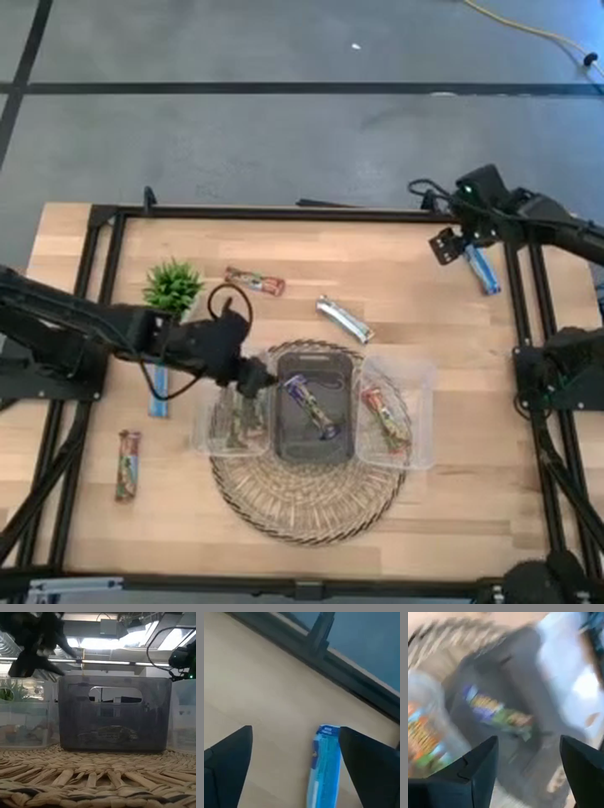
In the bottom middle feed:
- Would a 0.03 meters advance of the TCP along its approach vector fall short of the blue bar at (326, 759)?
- Yes.
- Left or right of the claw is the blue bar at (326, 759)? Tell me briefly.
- Relative to the gripper, the blue bar at (326, 759) is on the right.
